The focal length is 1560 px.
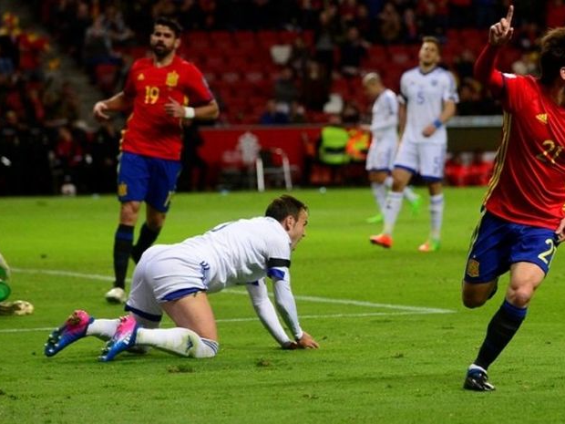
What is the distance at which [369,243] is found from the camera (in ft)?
67.8

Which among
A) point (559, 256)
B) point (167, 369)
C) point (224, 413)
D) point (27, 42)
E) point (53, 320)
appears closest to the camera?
point (224, 413)

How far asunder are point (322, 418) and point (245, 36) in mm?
32555

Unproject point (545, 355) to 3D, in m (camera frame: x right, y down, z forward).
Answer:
(1.68, 0.92, 10.03)

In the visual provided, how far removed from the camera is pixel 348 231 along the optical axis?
74.8 ft

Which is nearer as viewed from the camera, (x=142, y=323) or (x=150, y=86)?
(x=142, y=323)

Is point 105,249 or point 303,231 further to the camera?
point 105,249

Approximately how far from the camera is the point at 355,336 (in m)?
11.3

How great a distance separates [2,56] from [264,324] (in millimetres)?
25274

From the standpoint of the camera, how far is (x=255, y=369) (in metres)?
9.47

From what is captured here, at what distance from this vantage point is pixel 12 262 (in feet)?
60.3

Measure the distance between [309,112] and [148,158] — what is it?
23058 millimetres

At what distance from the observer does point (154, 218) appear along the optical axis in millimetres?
15108

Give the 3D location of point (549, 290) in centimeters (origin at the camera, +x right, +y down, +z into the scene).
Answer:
(247, 73, 1452)

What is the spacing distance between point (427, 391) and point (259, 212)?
59.0ft

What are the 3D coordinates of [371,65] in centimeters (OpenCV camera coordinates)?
(228, -376, 4013)

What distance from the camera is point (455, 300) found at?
13721 millimetres

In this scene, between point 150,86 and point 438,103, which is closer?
point 150,86

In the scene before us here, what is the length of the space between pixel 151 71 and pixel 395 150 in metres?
9.28

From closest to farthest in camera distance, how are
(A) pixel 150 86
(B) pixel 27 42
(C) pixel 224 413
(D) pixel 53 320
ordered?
(C) pixel 224 413 < (D) pixel 53 320 < (A) pixel 150 86 < (B) pixel 27 42

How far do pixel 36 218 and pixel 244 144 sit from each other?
9.38 meters

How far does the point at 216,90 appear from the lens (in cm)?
3740

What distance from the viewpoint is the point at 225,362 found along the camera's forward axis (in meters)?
9.81
